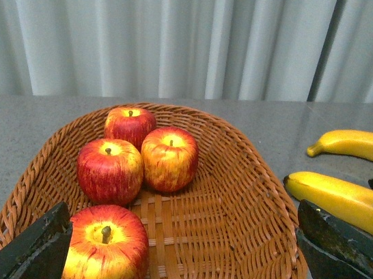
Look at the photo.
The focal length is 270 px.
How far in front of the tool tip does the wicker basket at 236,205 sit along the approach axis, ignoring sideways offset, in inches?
5.3 inches

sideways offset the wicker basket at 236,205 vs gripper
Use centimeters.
right: 7.6 centimeters

